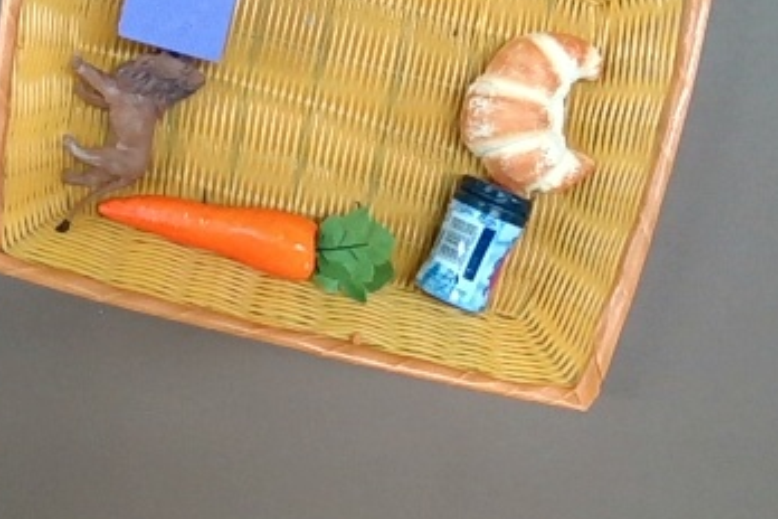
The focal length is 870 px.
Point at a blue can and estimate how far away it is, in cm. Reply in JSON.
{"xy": [484, 222], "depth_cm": 52.5}
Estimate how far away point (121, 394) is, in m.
0.593
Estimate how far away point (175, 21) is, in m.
0.485
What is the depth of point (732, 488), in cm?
60.6
